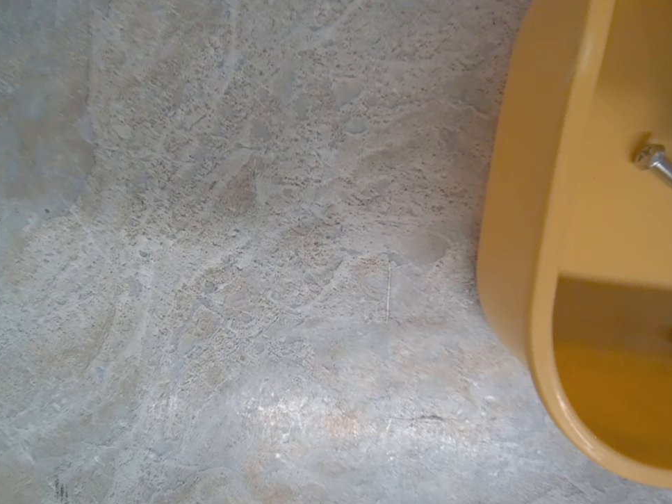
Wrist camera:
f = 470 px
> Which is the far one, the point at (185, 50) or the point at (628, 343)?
The point at (628, 343).
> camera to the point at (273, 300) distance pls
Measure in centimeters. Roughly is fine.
18 cm.
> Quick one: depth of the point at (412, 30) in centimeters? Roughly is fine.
17 cm.
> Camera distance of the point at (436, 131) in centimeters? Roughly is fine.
18 cm.
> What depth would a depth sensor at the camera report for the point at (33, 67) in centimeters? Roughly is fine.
16 cm.
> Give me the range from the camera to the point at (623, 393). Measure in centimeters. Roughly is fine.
17 cm.
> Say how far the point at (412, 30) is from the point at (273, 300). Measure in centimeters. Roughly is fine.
10 cm.
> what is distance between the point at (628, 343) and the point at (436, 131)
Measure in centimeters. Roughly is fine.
11 cm.
